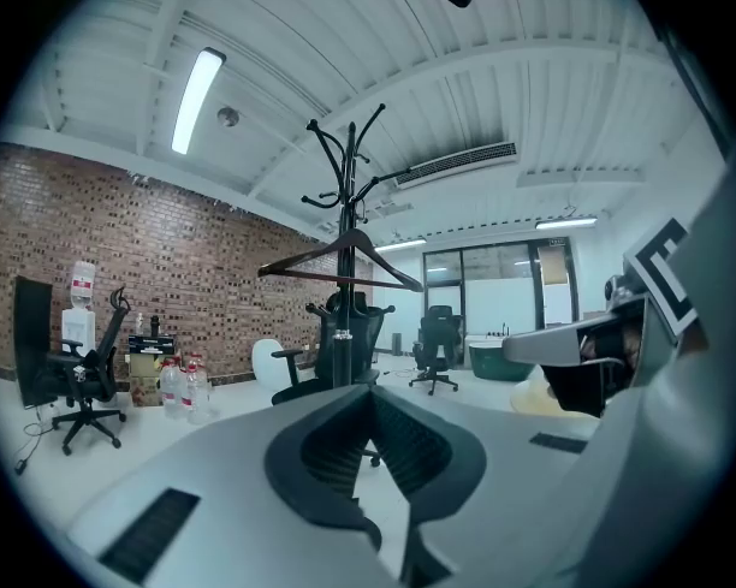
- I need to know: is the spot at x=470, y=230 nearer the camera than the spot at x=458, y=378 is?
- no
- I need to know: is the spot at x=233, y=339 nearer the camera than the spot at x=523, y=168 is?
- no
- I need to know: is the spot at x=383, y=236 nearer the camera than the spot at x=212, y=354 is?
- no
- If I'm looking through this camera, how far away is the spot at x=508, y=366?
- 12 feet
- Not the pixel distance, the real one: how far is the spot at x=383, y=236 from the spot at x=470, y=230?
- 10 feet
